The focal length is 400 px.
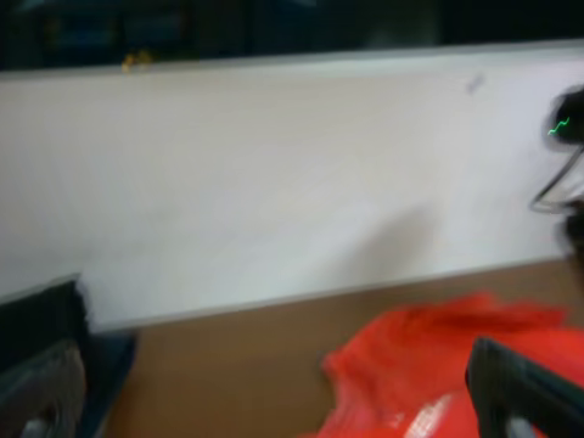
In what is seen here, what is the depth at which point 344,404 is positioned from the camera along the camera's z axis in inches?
16.44

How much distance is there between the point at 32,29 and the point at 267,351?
0.552m

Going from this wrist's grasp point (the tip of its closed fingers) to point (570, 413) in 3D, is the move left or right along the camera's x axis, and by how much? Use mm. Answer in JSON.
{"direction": "right", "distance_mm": 49}

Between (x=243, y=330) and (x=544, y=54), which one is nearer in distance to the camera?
(x=243, y=330)

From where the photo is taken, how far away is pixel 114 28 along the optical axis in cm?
56.1

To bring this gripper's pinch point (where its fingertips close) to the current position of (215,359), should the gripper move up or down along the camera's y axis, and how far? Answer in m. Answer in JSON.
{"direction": "down", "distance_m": 0.149}

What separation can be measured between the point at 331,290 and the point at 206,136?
12.96 inches

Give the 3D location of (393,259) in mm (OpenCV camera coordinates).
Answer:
(178, 72, 700)

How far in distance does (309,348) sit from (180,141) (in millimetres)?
343

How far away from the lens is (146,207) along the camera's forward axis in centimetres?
58.3

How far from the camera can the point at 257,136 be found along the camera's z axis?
59.7cm

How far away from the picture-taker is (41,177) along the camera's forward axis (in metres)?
0.541

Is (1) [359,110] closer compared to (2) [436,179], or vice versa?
(1) [359,110]

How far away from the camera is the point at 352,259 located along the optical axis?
2.235 feet

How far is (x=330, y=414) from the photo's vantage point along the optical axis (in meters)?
0.405

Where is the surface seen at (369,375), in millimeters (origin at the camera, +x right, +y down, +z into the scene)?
(90, 182, 462)

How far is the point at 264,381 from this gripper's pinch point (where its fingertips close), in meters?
0.401

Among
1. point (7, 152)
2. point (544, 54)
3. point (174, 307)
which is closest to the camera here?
point (7, 152)

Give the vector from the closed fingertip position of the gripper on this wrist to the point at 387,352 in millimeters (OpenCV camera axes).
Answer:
(125, 135, 408)

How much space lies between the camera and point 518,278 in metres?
0.691

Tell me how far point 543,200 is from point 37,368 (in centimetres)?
84.7

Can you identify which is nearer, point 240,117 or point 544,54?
point 240,117

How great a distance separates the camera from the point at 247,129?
1.941 ft

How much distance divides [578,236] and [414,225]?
0.911 ft

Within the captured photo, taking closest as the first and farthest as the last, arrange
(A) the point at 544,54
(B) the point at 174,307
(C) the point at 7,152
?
1. (C) the point at 7,152
2. (B) the point at 174,307
3. (A) the point at 544,54

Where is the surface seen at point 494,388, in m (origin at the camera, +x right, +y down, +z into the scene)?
(0.043, 0.036, 0.085)

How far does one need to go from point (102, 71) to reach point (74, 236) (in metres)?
0.240
